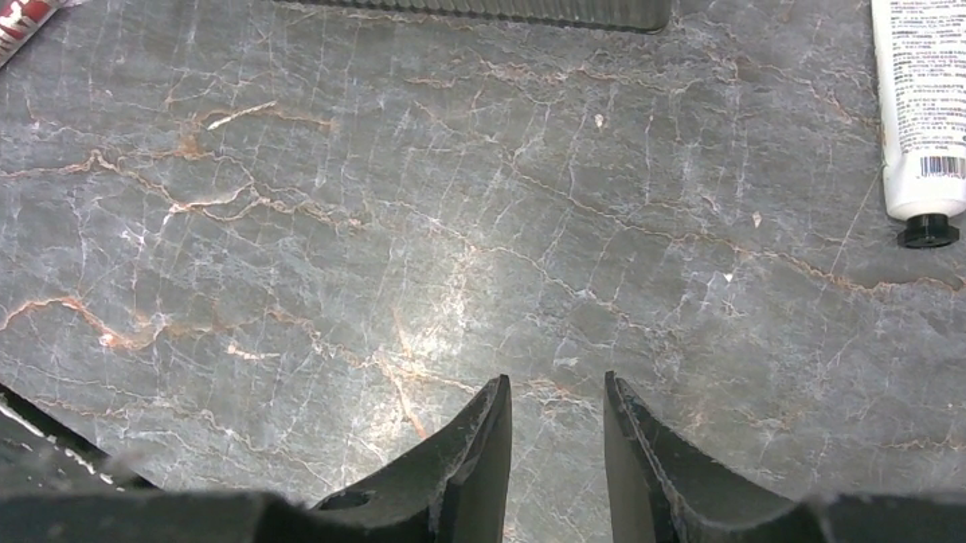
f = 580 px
Input: fingertips to the white tube seen at x=923, y=27 under 0.09 metres? Answer yes or no.
Output: No.
